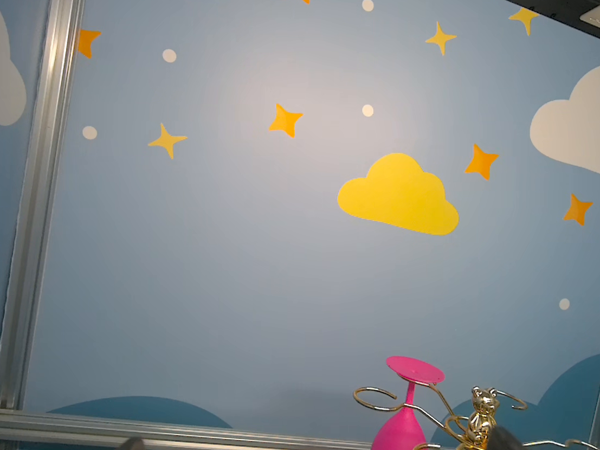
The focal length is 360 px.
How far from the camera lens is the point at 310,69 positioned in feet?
2.137

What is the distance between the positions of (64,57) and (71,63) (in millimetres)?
12

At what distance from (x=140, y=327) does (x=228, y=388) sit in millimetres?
186

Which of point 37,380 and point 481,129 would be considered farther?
point 481,129

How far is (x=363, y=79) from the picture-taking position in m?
0.669

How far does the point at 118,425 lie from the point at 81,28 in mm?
594

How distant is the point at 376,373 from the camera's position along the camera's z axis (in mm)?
710

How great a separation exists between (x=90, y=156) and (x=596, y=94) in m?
0.984

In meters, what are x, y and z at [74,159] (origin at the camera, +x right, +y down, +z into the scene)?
(-0.356, -0.095, 0.599)

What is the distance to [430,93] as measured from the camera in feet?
2.276

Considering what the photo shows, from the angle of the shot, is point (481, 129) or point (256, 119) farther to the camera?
point (481, 129)

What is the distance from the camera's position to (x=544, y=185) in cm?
74.8

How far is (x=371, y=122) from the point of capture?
67.6 centimetres

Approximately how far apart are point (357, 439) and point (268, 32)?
730mm

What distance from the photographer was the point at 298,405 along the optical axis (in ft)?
2.252

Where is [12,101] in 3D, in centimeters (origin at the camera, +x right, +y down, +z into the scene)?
(-40.8, -16.3, 54.5)

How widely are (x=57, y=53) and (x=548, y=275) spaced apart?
3.225 ft

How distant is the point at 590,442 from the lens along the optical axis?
800 millimetres

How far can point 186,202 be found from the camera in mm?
629

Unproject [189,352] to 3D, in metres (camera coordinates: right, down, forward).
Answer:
(-0.194, 0.211, 0.646)

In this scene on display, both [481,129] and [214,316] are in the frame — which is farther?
[481,129]
